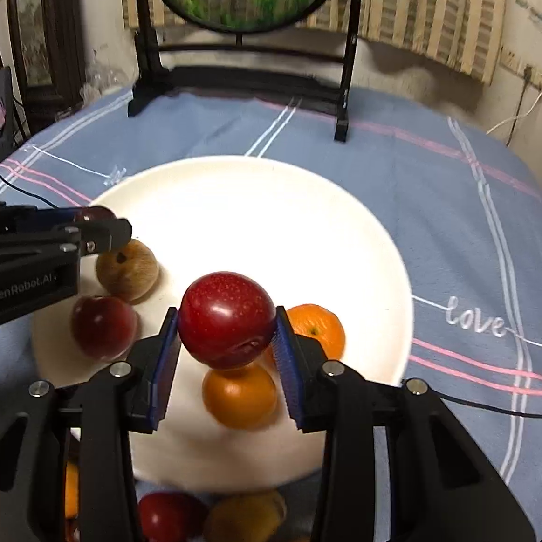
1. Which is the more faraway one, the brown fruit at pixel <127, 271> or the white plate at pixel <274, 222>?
The white plate is further away.
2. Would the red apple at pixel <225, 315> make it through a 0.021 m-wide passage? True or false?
false
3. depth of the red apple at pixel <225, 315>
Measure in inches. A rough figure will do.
Roughly 4 in from the viewpoint.
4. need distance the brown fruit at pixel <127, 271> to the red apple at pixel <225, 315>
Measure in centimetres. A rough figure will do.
Around 10 cm.
